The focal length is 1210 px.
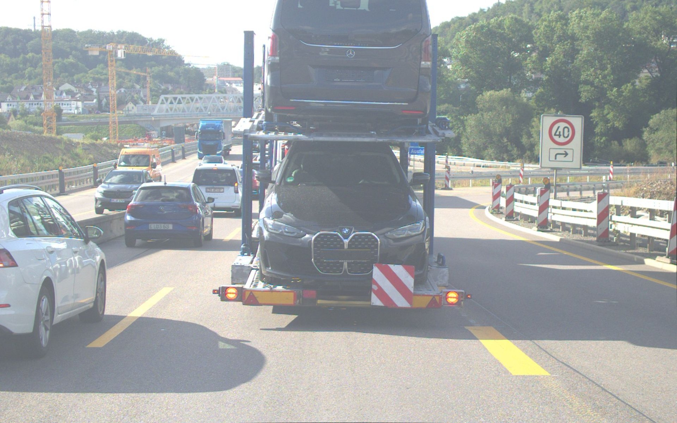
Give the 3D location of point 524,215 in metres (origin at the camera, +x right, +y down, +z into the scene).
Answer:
(6.24, 0.27, 40.11)

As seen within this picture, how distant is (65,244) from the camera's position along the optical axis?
11.0 m

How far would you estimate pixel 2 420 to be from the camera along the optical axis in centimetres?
781

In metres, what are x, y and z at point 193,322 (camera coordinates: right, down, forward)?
(-1.57, 1.26, 13.23)

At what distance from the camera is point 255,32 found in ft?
51.3

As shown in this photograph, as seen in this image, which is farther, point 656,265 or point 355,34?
point 656,265

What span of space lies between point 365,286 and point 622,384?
4.92 metres

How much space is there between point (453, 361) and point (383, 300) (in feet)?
4.62

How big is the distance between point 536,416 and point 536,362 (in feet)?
8.43

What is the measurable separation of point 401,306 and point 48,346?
377 cm

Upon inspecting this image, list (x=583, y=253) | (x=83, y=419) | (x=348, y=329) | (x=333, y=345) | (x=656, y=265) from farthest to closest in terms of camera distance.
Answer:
(x=583, y=253)
(x=656, y=265)
(x=348, y=329)
(x=333, y=345)
(x=83, y=419)

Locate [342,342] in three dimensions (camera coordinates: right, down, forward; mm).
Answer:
(61, 1319, 11826)

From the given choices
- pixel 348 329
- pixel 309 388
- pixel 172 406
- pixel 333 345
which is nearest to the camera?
pixel 172 406

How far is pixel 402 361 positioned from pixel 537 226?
25.9m

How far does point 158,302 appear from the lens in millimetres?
15111

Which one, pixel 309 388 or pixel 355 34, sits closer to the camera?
pixel 309 388

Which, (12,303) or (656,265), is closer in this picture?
(12,303)

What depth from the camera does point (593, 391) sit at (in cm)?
909

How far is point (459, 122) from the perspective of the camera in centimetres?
1368

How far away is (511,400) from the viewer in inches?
344

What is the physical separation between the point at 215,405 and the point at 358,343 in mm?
3519

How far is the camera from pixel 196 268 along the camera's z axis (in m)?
20.9

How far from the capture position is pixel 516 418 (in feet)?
26.3
